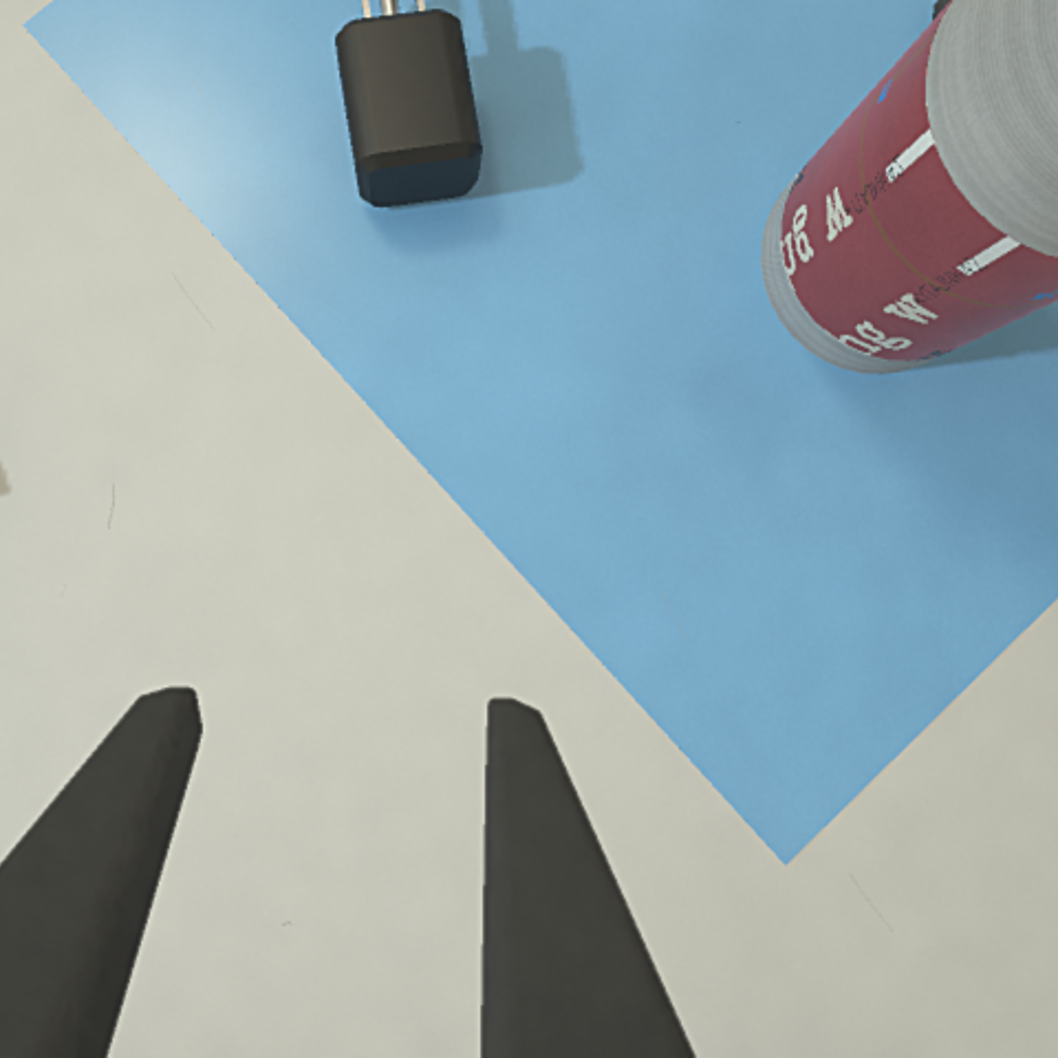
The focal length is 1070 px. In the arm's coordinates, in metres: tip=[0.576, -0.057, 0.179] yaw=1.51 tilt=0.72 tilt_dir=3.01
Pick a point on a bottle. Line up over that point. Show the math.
Bottle: pixel (986, 179)
Where the gripper would land if lowered straight down: (390, 643)
Error right in the image ≈ 0.097 m
Error up in the image ≈ 0.082 m
Image right, in the arm's axes = (cos(yaw), sin(yaw)) = (cos(1.51), sin(1.51)) = (0.061, 0.998)
Image up, in the arm's axes = (-sin(yaw), cos(yaw)) = (-0.998, 0.061)
Move = error right · image right + error up · image up = 0.097 · (0.061, 0.998) + 0.082 · (-0.998, 0.061) = (-0.076, 0.102) m
Goal = tip + move = (0.576, -0.057) + (-0.076, 0.102) = (0.500, 0.045) m
Length of the move = √((-0.076)² + 0.102²) = 0.127 m
Lined up before moving (within 0.02 m)? 0.127 ≥ 0.02, so no
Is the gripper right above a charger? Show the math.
Charger: pixel (408, 104)
Where the gripper would land if lowered straight down: (390, 643)
Error right in the image ≈ 0.001 m
Error up in the image ≈ 0.121 m
Image right, in the arm's axes = (cos(yaw), sin(yaw)) = (cos(1.51), sin(1.51)) = (0.061, 0.998)
Image up, in the arm's axes = (-sin(yaw), cos(yaw)) = (-0.998, 0.061)
Move = error right · image right + error up · image up = 0.001 · (0.061, 0.998) + 0.121 · (-0.998, 0.061) = (-0.121, 0.008) m
Goal = tip + move = (0.576, -0.057) + (-0.121, 0.008) = (0.455, -0.049) m
Length of the move = √((-0.121)² + 0.008²) = 0.121 m
Lined up (within 0.02 m)? 0.121 ≥ 0.02, so no
